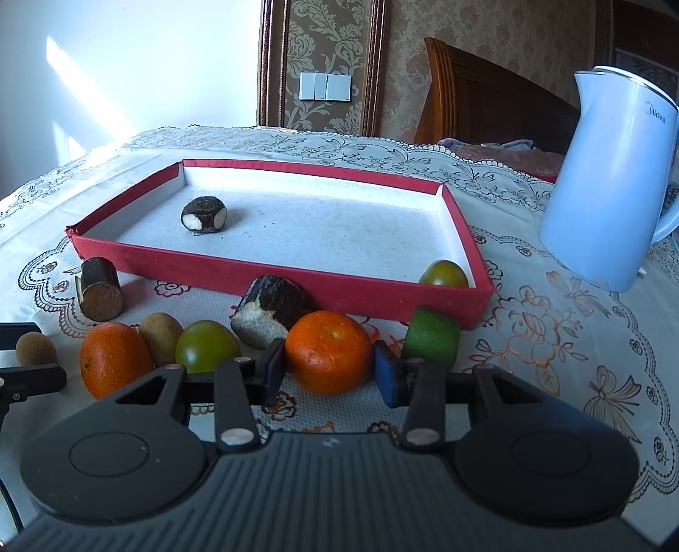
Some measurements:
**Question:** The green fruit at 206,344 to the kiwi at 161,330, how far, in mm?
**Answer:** Estimated: 30 mm.

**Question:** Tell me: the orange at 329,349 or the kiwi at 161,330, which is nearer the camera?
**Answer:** That's the orange.

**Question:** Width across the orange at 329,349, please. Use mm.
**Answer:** 36 mm, roughly.

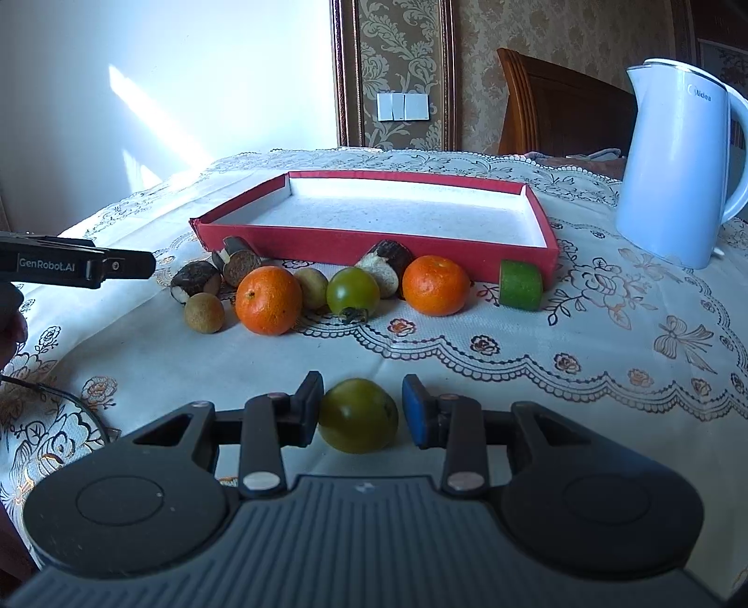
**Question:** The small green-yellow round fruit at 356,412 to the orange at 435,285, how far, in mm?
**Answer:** Estimated: 114 mm.

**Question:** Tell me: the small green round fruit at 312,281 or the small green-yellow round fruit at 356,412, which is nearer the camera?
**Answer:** That's the small green-yellow round fruit.

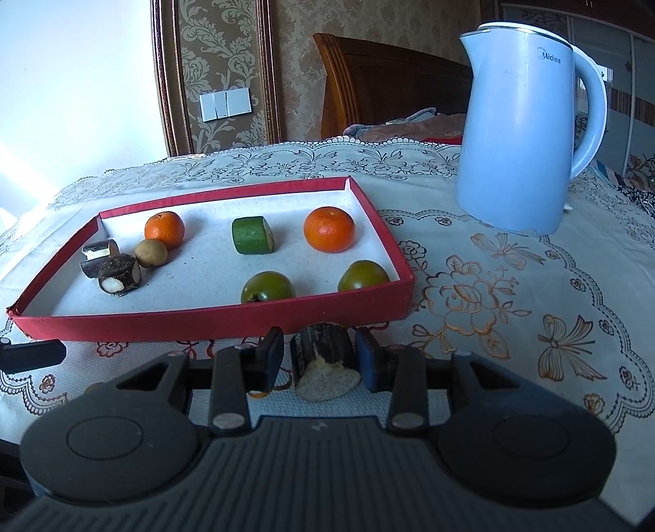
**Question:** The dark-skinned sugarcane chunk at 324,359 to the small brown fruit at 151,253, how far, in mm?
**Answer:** Estimated: 208 mm.

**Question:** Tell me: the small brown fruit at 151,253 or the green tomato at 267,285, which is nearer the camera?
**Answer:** That's the green tomato.

